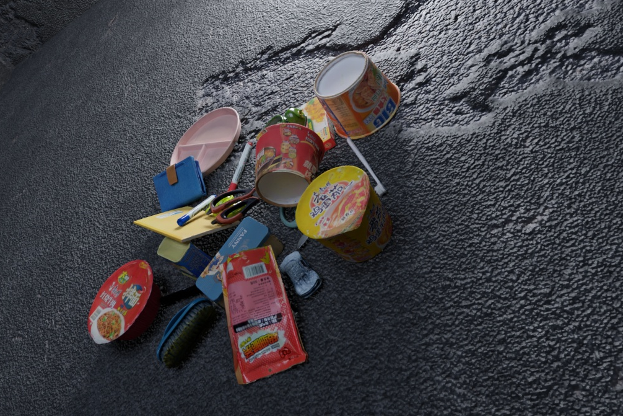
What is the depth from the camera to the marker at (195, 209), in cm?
123.9
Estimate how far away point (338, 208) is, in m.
0.877
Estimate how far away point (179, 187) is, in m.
1.345
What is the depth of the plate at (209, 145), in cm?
144.1
